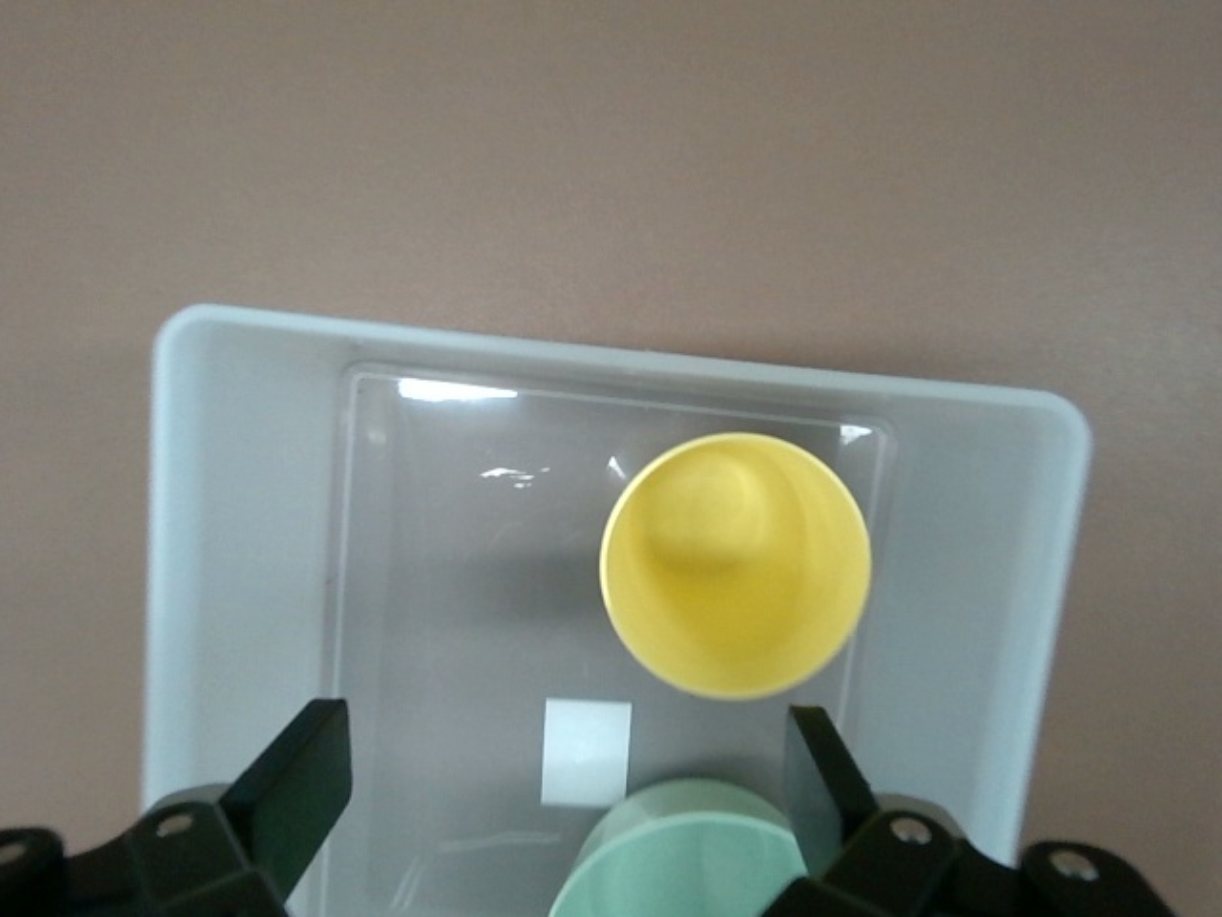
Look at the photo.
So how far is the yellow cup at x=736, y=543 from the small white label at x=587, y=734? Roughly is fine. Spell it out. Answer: Four inches
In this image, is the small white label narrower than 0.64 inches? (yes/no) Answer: No
